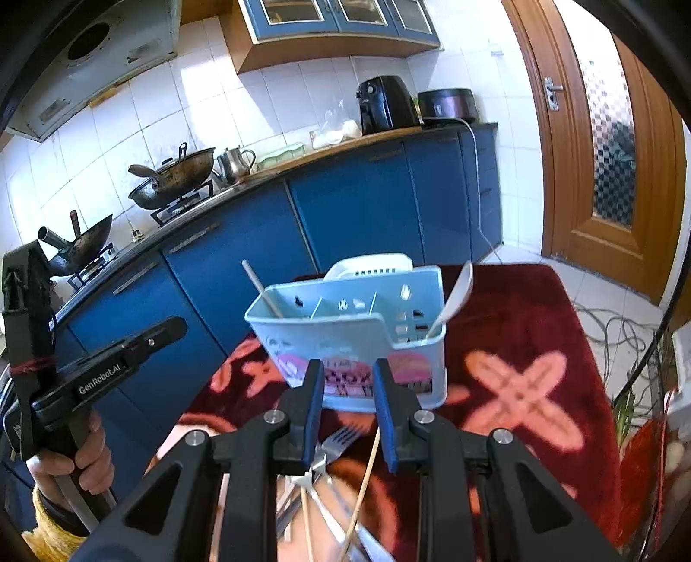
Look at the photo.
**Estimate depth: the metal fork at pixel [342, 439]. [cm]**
25.1 cm

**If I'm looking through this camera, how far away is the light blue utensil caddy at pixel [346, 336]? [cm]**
22.4 cm

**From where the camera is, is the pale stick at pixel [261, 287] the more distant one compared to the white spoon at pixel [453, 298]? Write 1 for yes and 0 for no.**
1

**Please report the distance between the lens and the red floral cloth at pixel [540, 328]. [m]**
0.295 m

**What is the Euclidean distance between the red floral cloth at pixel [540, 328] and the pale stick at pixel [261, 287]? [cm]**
37.1 cm

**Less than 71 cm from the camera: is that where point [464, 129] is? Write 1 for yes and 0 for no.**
0

